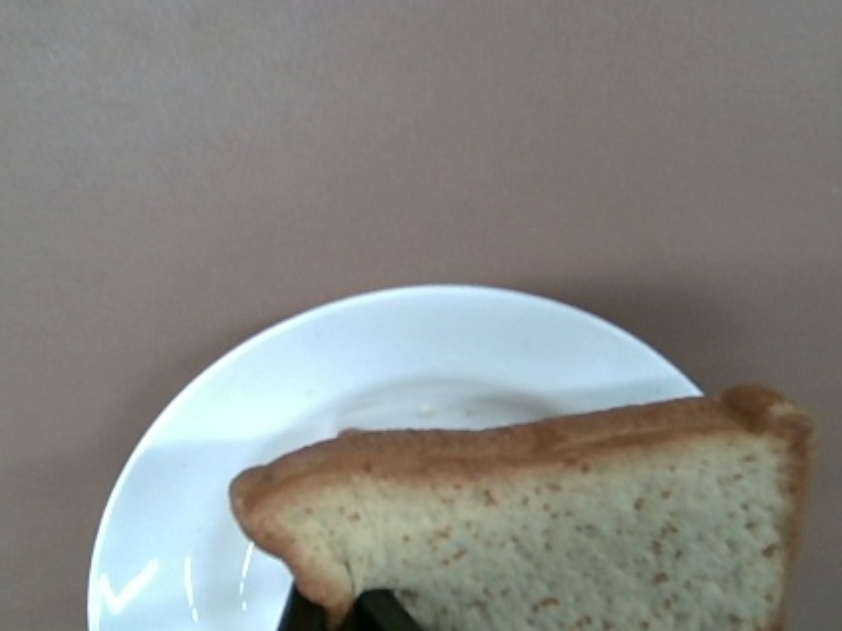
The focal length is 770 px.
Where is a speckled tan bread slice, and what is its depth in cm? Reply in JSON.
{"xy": [566, 546], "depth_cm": 15.2}
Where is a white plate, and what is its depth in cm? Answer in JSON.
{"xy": [461, 358], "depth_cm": 24.3}
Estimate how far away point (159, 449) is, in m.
0.237
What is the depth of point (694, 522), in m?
0.154
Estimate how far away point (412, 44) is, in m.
0.244
